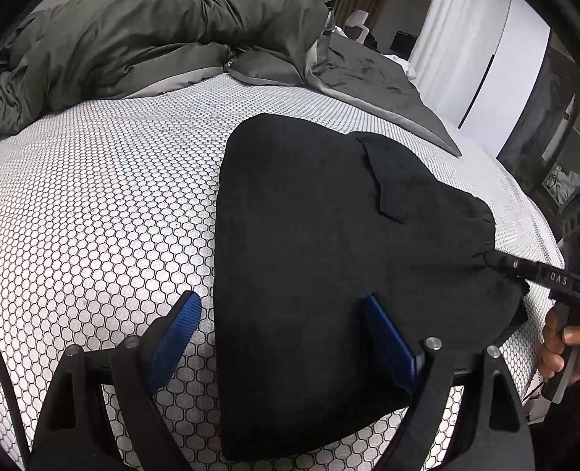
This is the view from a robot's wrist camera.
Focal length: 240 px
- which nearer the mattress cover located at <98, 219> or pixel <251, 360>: Pixel <251, 360>.
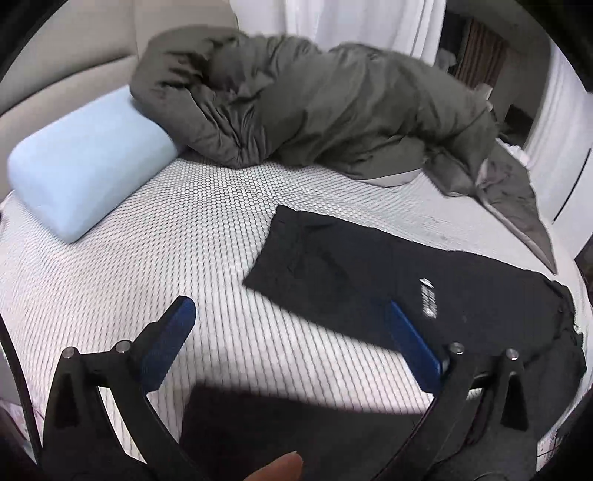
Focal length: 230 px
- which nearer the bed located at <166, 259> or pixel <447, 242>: The bed located at <166, 259>.
